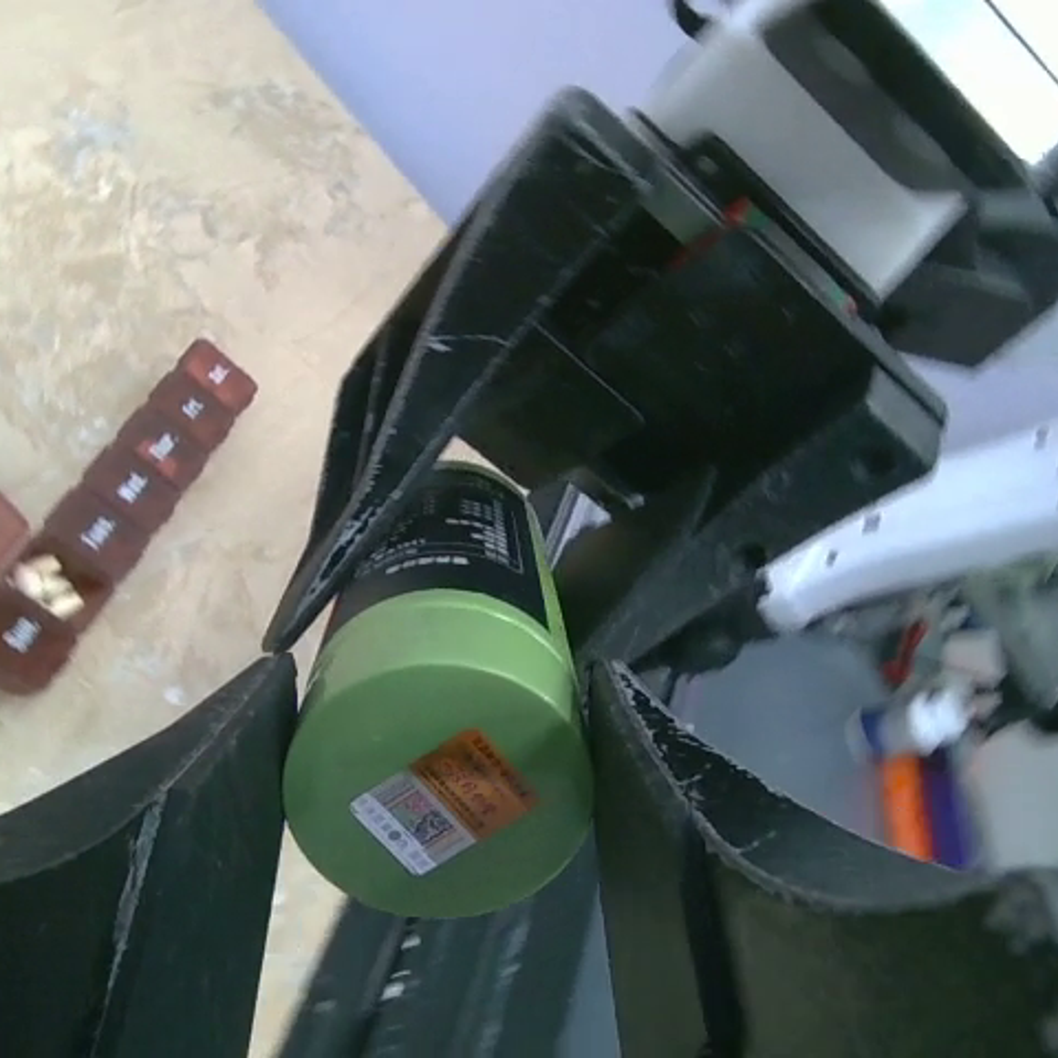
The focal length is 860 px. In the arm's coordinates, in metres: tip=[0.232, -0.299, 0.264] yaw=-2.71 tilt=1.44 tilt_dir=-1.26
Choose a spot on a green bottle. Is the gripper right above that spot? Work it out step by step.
Green bottle: pixel (437, 776)
Spot straight below the gripper: (1, 877)
Offset right in the image ≈ -0.006 m (as if seen from straight overhead; perspective puts the point's pixel right of the landing spot)
Offset up in the image ≈ -0.019 m (as if seen from straight overhead; perspective puts the point's pixel above the landing spot)
Image right, in the arm's axes = (cos(yaw), sin(yaw)) = (cos(-2.71), sin(-2.71)) = (-0.908, -0.418)
Image up, in the arm's axes = (-sin(yaw), cos(yaw)) = (0.418, -0.908)
Move = offset right × image right + offset up × image up = -0.006 × (-0.908, -0.418) + (-0.019) × (0.418, -0.908) = (-0.002, 0.020) m
New position = tip + move = (0.232, -0.299) + (-0.002, 0.020) = (0.230, -0.279) m
Length of the move = √((-0.002)² + 0.020²) = 0.02010 m
Lined up (within 0.02 m)? 0.02010 ≥ 0.02, so no
